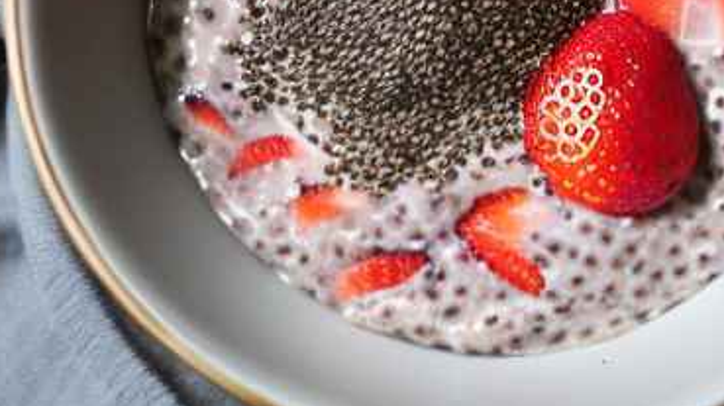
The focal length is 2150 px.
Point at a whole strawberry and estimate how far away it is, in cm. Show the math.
Location: (613, 116)
Edge pixels: (605, 14), (620, 212)
Size in the image = √((620 - 605)² + (212 - 14)²) = 199 px
Actual size ≈ 3.0 cm
Distance from the camera = focal length · actual size / size in the image = 2150 · 3.0 / 199 = 32.4 cm
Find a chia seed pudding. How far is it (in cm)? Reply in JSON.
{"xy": [467, 57], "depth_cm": 33.1}
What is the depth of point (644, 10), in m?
0.33
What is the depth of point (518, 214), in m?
0.33
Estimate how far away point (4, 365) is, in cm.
38.7
